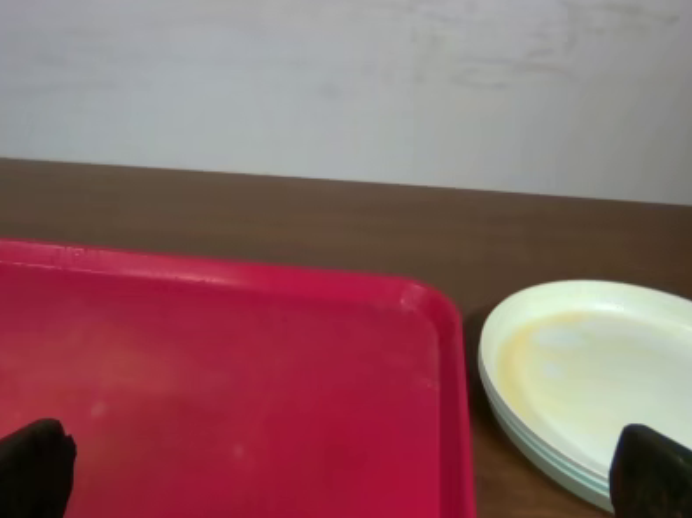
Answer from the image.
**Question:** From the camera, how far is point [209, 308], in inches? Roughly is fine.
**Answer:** around 16 in

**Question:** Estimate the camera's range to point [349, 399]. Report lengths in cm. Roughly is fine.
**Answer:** around 34 cm

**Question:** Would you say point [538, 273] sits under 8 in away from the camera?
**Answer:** no

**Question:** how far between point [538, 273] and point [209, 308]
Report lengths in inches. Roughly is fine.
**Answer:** around 11 in

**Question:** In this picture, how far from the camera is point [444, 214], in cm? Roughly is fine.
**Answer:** around 56 cm

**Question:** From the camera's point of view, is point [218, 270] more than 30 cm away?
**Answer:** yes

